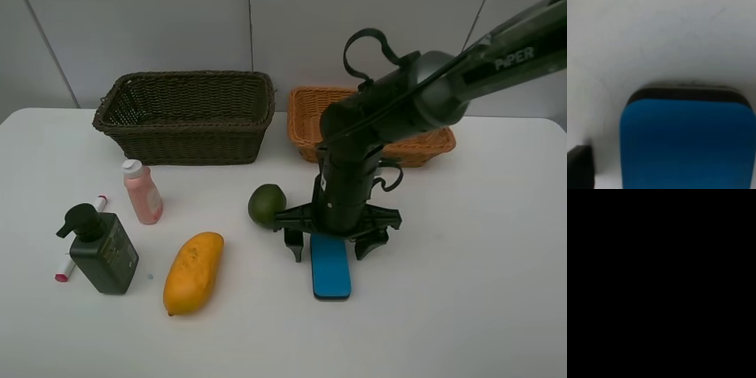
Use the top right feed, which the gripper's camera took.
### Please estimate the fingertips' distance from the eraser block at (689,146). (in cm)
2.2 cm.

